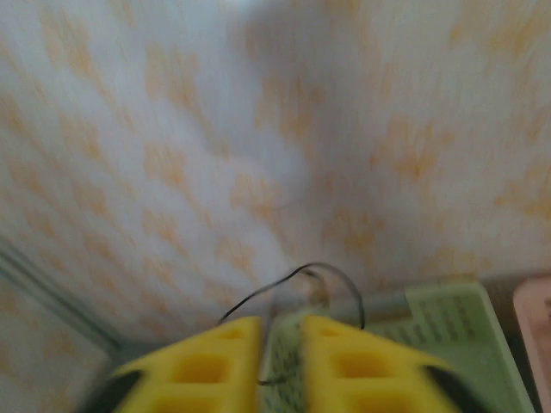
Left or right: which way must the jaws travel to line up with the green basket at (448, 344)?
Right
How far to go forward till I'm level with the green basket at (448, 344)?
Roughly 16.4 cm
